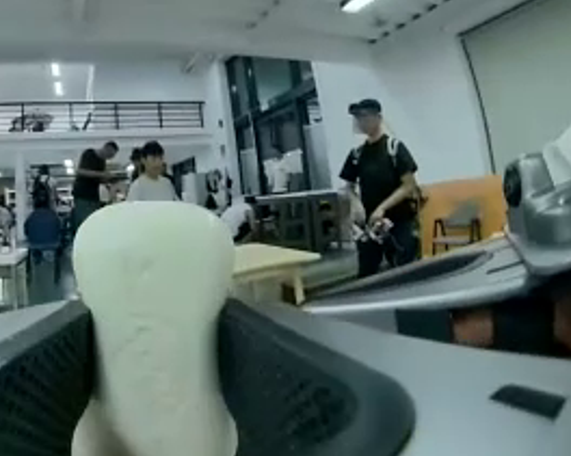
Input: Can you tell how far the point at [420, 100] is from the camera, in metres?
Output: About 4.518 metres
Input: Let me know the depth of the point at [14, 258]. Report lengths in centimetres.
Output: About 188.7 centimetres
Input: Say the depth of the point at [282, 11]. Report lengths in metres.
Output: About 3.153 metres
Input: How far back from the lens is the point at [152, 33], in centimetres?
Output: About 263.8 centimetres
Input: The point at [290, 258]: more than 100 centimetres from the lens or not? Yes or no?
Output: Yes
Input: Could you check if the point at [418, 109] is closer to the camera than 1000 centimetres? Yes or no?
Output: Yes
